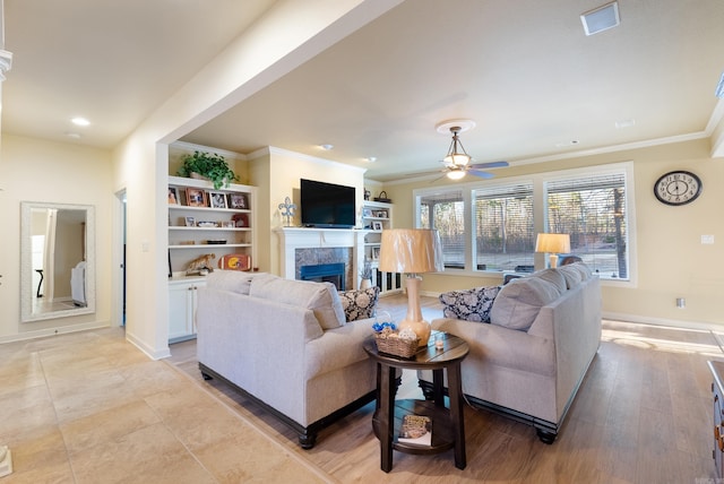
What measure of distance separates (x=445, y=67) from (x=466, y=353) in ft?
7.22

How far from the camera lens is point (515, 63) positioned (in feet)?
8.74

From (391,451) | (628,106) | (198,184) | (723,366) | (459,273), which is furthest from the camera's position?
(459,273)

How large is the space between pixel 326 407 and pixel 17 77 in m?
3.64

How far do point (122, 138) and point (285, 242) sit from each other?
8.15ft

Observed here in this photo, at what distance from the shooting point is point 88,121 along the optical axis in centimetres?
378

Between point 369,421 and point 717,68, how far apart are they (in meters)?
3.93

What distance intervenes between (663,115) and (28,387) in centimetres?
690

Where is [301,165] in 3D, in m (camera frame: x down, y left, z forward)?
(-1.23, 0.97, 5.40)

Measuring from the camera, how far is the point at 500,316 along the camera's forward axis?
219 cm

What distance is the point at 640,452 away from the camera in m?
1.91

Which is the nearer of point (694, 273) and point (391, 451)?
point (391, 451)

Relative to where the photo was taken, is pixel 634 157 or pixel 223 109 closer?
pixel 223 109

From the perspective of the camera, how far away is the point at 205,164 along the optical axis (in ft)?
14.9

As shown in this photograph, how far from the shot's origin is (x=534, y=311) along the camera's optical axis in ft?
6.79

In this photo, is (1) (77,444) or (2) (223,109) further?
(2) (223,109)

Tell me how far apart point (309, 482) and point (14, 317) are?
485 centimetres

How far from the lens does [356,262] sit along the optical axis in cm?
623

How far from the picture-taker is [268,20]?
2062 millimetres

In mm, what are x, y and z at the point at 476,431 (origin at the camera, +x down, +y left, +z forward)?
(1204, -730, 2133)

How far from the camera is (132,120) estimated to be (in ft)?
12.4

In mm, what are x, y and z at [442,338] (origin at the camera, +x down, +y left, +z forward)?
(604, -505, 2096)

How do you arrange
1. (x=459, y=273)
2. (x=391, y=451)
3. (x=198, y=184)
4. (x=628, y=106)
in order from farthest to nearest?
(x=459, y=273)
(x=198, y=184)
(x=628, y=106)
(x=391, y=451)
